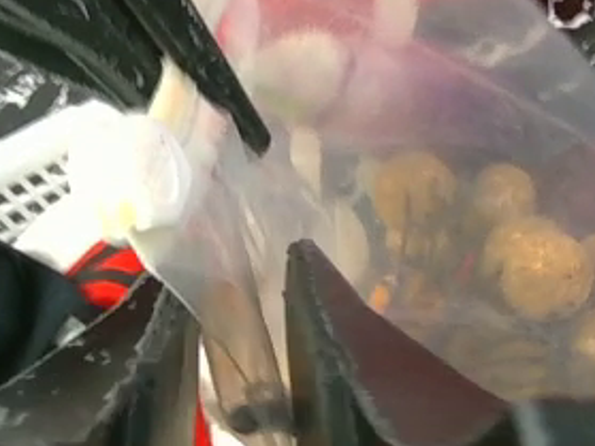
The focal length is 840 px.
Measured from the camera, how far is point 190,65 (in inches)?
5.85

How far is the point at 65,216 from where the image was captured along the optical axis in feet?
1.261

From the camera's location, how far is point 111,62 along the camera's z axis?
0.141 meters

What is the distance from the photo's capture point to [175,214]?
4.83 inches

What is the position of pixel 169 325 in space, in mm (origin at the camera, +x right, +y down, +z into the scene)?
(-16, 13, 108)

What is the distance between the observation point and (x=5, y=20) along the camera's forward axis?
0.146 meters

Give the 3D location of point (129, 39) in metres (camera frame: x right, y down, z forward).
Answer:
(-0.029, -0.032, 0.141)

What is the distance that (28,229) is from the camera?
398mm

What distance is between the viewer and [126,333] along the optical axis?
99 millimetres

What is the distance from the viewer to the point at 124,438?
77 millimetres

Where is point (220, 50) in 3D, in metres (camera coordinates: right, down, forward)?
(-0.015, -0.033, 0.156)

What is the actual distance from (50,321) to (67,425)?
27.3 cm

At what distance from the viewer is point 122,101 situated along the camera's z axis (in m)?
0.152
